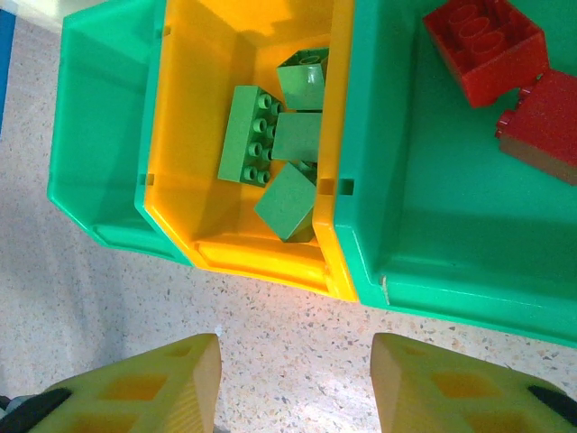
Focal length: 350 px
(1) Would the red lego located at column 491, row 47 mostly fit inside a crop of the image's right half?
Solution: yes
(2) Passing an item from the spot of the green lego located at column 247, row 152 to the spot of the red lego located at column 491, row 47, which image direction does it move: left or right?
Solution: right
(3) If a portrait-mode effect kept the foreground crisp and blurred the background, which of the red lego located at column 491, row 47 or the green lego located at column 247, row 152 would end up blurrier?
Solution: the green lego
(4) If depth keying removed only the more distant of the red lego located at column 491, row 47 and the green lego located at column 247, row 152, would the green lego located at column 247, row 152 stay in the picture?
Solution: no
